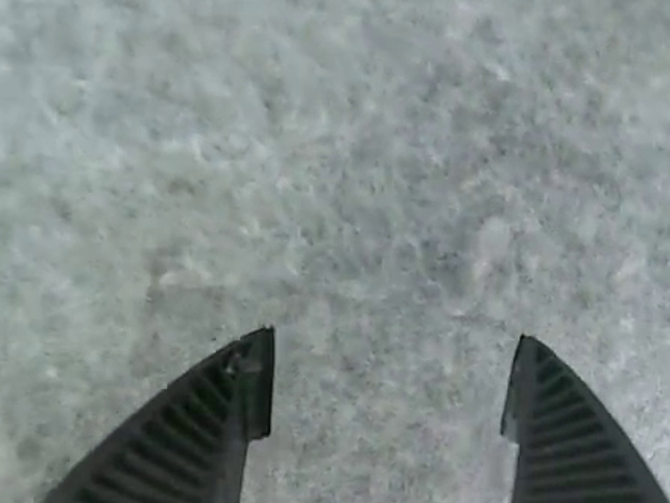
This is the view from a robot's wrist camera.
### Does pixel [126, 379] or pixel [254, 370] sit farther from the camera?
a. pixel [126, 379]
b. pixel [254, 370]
a.

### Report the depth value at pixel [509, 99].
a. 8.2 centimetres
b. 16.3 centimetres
b.

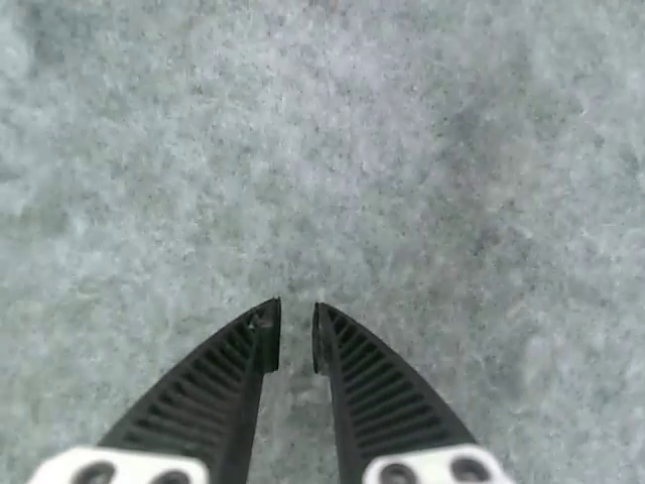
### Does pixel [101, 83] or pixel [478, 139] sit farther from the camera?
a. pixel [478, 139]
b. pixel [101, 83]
a.

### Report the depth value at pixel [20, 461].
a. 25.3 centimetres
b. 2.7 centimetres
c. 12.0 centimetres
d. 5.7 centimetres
c.

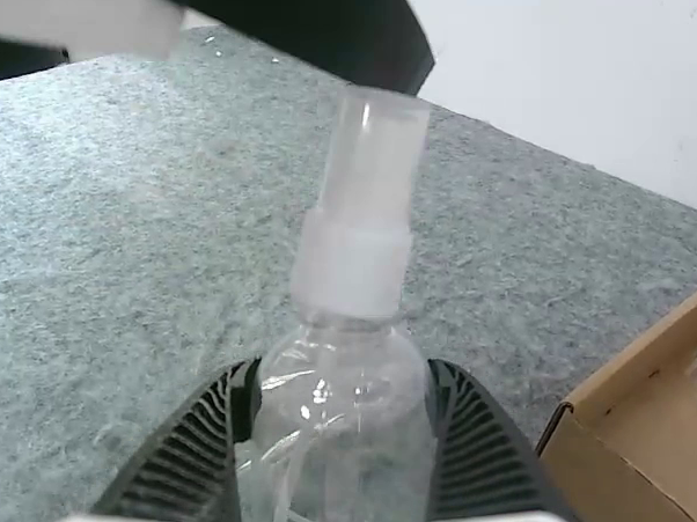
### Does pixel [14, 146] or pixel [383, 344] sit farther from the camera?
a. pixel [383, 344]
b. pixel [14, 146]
b.

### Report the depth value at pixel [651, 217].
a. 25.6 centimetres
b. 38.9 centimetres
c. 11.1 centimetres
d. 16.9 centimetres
b.

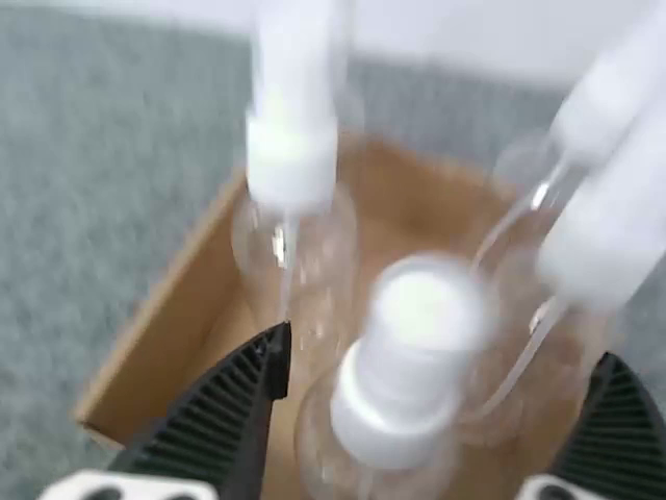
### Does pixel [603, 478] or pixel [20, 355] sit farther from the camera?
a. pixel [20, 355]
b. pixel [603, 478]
a.

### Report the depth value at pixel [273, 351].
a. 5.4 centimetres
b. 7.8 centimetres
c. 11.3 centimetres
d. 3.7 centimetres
c.

